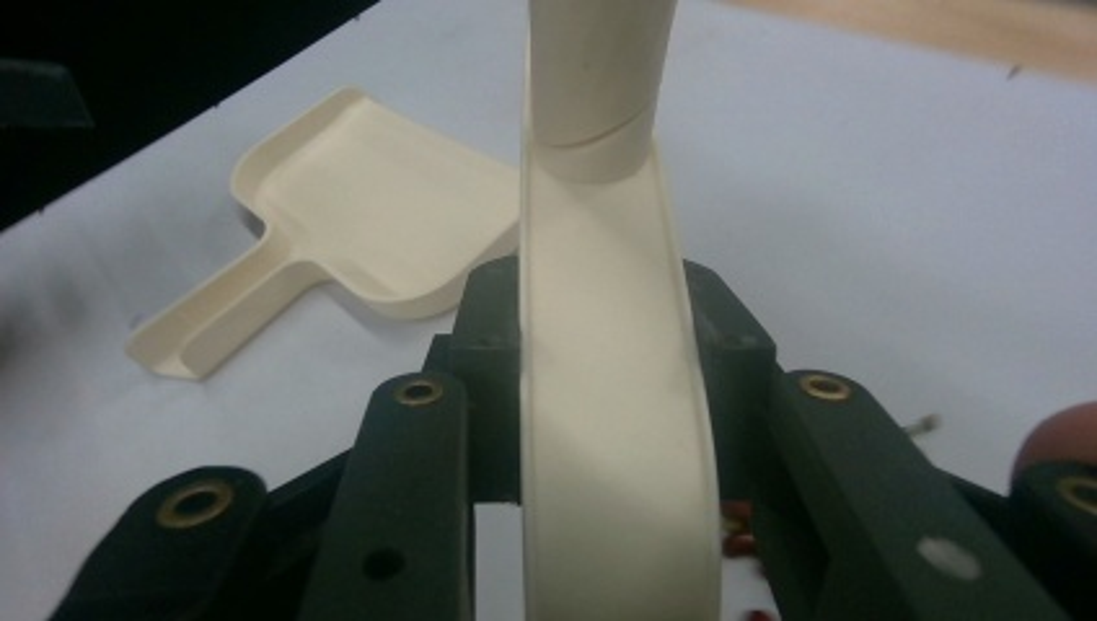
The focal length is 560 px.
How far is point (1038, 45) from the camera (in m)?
0.299
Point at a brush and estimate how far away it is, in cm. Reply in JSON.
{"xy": [609, 428], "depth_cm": 7.5}
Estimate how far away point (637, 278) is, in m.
0.087
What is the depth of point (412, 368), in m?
0.230
